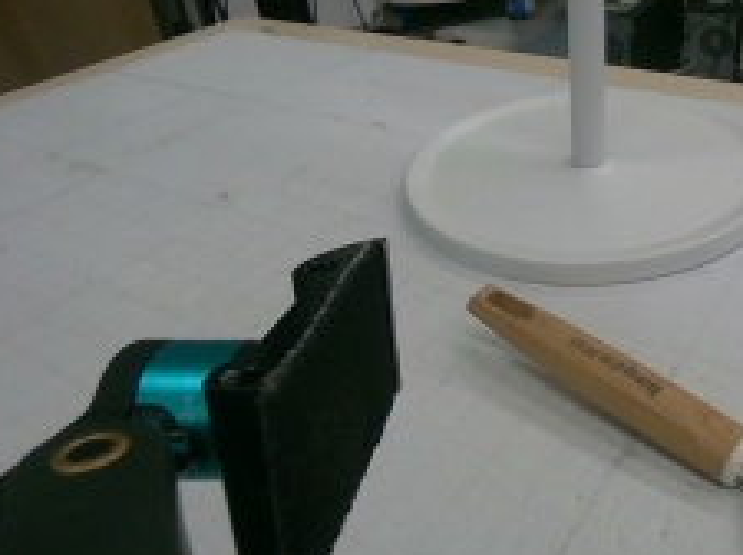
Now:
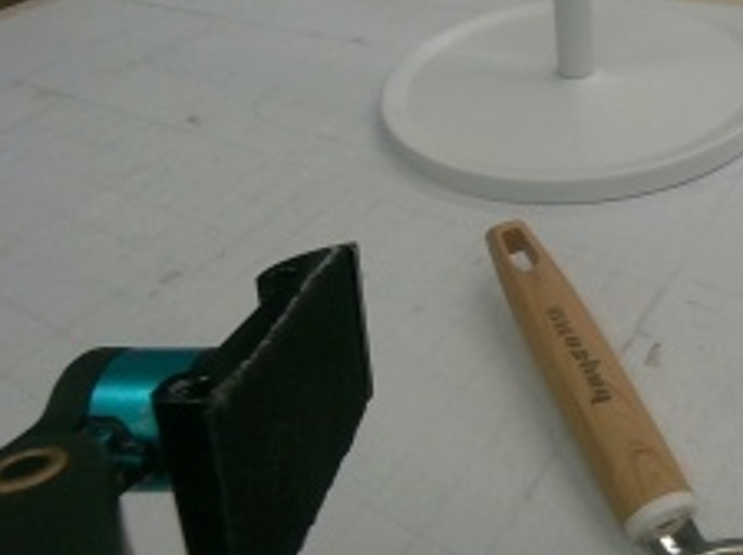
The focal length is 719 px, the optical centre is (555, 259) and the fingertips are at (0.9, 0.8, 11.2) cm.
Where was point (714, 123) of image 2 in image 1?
[720, 213]
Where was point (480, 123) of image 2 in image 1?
[501, 207]
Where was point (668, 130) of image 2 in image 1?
[677, 218]
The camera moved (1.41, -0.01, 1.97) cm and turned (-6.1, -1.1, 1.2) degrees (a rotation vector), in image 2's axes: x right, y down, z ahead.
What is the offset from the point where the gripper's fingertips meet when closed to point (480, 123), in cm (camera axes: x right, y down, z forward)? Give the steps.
In image 1: (501, 207)
Lens distortion: small
Without the rotation = (501, 207) rotated by (6.1, 1.1, -1.2) degrees = (512, 130)
Shift in x = 512 - 480 = 32 px
Pixels from centre = 512 - 555 = -43 px
Depth = (focal length * move right - pixels from centre * move ahead) / shift = (719 * 1.41 - (-43) * 1.97) / 32 = (1013.79 - (-84.71)) / 32 = 1098.5 / 32 = 34.3 cm
Right of the camera = (x - centre x) * depth / focal length = (480 - 555) * 34.3 / 719 = -3.6 cm
Down from the camera = (y - centre y) * depth / focal length = (123 - 259) * 34.3 / 719 = -6.5 cm
Offset = (right, down, depth) - fingertips = (-3.6, -6.5, 34.3) - (0.9, 0.8, 11.2) = (-4.5, -7.3, 23.1) cm
Would the fingertips close on that exact spot? no
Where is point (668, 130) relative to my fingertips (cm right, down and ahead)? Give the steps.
In image 1: (677, 218)
Lens distortion: small
Without the rotation = (677, 218) rotated by (6.1, 1.1, -1.2) degrees = (691, 137)
Shift in x = 691 - 668 = 23 px
Pixels from centre = 691 - 555 = 136 px
Depth = (focal length * move right - pixels from centre * move ahead) / shift = (719 * 1.41 - 136 * 1.97) / 23 = (1013.79 - 267.92) / 23 = 745.87 / 23 = 32.4 cm
Right of the camera = (x - centre x) * depth / focal length = (668 - 555) * 32.4 / 719 = 5.1 cm
Down from the camera = (y - centre y) * depth / focal length = (130 - 259) * 32.4 / 719 = -5.8 cm
Offset = (right, down, depth) - fingertips = (5.1, -5.8, 32.4) - (0.9, 0.8, 11.2) = (4.2, -6.6, 21.2) cm
Would the fingertips close on that exact spot? no
